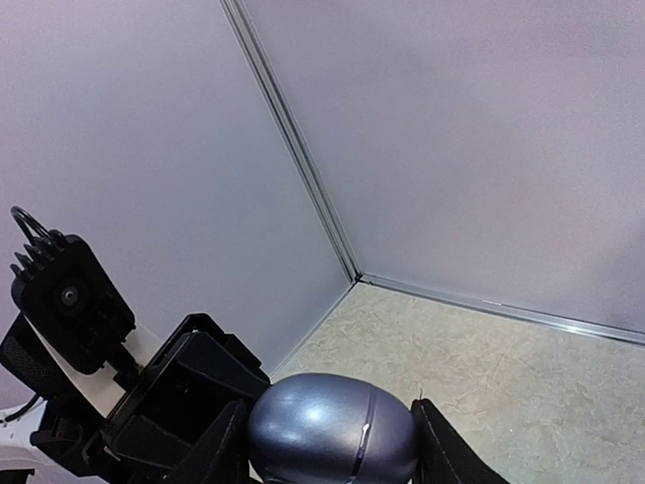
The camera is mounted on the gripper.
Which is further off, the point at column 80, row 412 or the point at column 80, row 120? point at column 80, row 120
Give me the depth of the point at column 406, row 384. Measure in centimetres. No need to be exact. 60
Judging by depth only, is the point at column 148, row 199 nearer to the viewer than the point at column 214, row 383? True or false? False
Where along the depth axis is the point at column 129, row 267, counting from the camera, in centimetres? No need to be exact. 55
